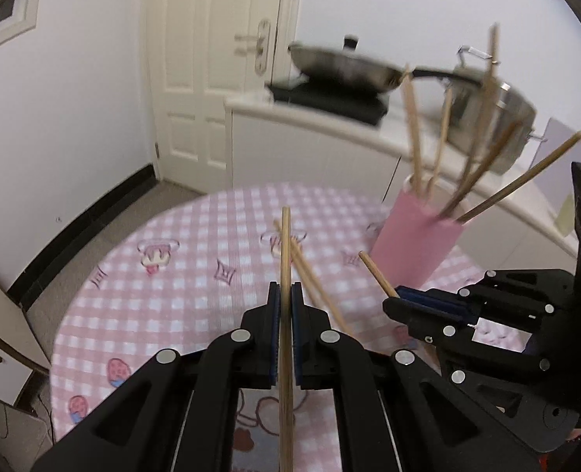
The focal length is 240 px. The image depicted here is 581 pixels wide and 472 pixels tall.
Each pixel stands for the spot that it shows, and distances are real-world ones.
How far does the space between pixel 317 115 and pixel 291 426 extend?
0.507 m

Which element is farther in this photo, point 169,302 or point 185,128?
point 185,128

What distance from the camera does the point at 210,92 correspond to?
985 mm

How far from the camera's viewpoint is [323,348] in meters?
0.074

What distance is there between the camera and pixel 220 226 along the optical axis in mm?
293

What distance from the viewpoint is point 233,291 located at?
23.1 cm

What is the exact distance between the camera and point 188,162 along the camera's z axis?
1345mm

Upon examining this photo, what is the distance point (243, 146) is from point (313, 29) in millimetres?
603

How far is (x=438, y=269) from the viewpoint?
0.281 meters

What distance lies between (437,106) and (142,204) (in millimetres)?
1650

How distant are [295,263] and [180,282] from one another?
12.6cm

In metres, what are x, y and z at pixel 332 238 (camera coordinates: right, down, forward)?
(0.052, 0.004, 0.298)

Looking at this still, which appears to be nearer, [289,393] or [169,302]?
[289,393]

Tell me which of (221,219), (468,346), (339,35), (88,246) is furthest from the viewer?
(88,246)

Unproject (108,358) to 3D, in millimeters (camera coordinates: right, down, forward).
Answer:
(-166, 114, 153)

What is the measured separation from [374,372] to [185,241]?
257mm

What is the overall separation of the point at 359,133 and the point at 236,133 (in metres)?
0.280

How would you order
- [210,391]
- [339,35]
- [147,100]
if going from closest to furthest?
[210,391] < [339,35] < [147,100]

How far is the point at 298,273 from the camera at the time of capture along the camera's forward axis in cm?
25.7

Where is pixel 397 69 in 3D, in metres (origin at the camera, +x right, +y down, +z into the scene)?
(0.254, -0.386, 0.421)

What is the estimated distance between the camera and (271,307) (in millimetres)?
97

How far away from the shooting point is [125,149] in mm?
1208

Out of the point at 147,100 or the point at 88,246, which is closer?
the point at 88,246
